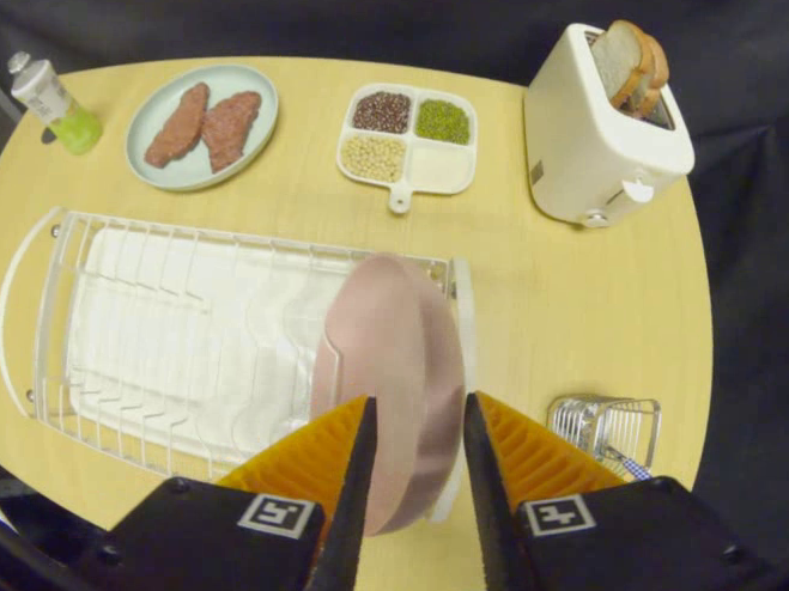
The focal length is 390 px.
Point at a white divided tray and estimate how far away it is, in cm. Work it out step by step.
Location: (408, 140)
Edges: (339, 140), (475, 160)
Span in the image = sqrt((475 - 339)^2 + (160 - 140)^2) = 137 px
Real span ≈ 16.9 cm
Distance = focal length * real span / span in the image = 390 * 16.9 / 137 = 48.1 cm
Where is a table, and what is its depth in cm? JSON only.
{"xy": [582, 300], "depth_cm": 42.3}
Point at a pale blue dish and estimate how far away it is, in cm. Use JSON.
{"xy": [202, 128], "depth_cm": 41.4}
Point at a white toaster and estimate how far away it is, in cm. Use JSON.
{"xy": [600, 134], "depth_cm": 31.4}
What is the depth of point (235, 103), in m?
0.43
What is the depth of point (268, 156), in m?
0.43
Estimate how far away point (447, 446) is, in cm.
13.2
